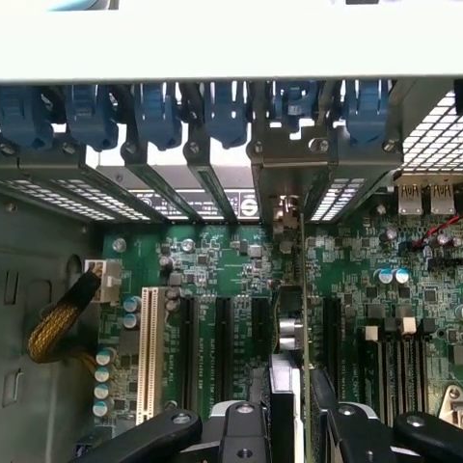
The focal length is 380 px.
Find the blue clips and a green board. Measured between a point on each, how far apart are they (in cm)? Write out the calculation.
Blue clips: pixel (230, 107), depth ≈ 10.8 cm
Green board: pixel (210, 261), depth ≈ 22.6 cm
Offset across the image ≈ 5.6 cm
Depth offset = 22.6 - 10.8 = 11.8 cm
Straight-line distance = √(offset across the image² + depth offset²) = √(5.6² + 11.8²) = 13.1 cm
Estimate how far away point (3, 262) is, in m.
0.155
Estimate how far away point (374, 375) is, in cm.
20.8
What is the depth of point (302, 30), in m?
0.079
